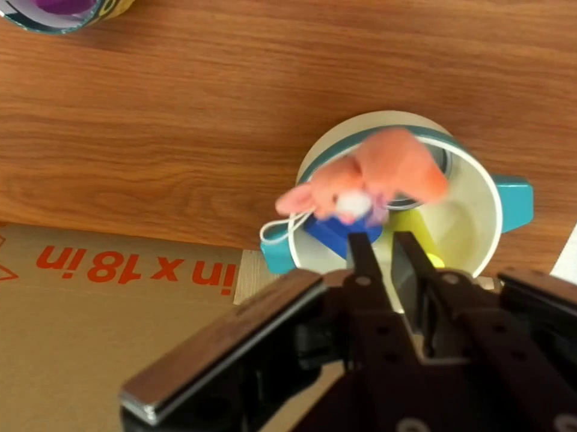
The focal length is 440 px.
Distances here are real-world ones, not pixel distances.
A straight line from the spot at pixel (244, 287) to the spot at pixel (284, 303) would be 24.0 cm long.
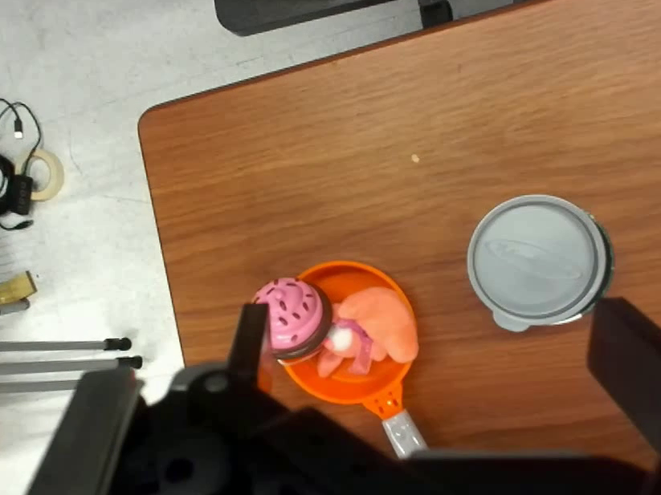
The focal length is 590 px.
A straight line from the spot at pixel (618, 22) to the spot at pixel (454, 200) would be 13.3 cm long.
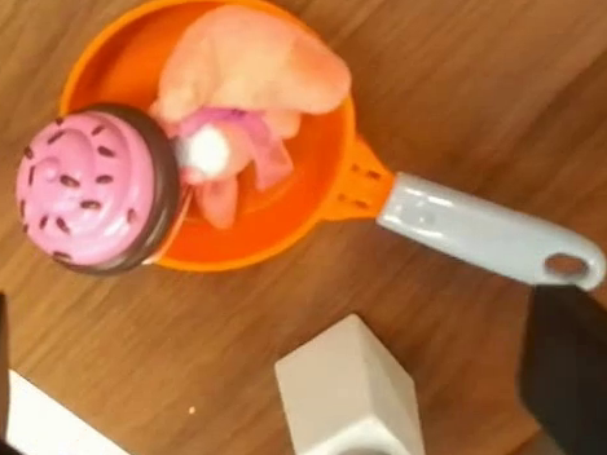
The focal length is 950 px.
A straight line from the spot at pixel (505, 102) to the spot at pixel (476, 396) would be 10.8 cm long.
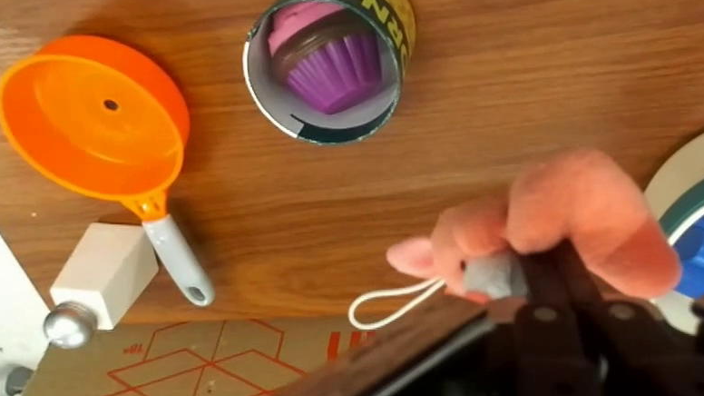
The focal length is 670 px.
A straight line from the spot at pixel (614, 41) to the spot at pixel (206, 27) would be 19.2 cm long.
